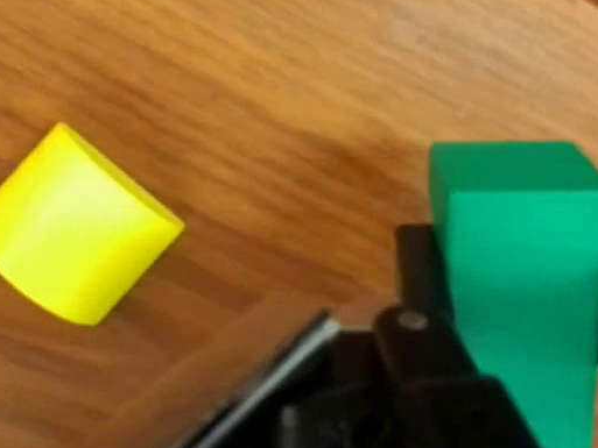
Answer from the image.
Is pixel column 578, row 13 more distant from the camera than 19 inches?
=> no
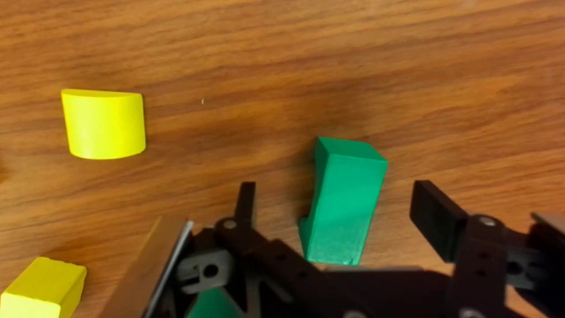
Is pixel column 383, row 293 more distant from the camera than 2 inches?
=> yes
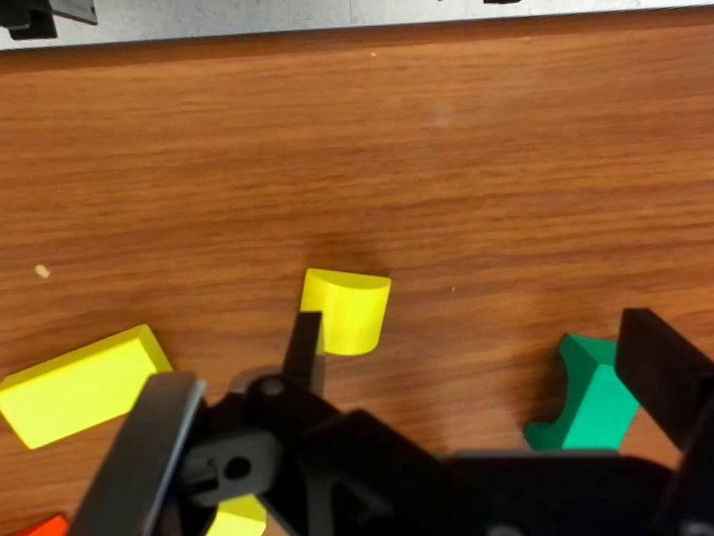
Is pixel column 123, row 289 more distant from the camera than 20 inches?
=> no
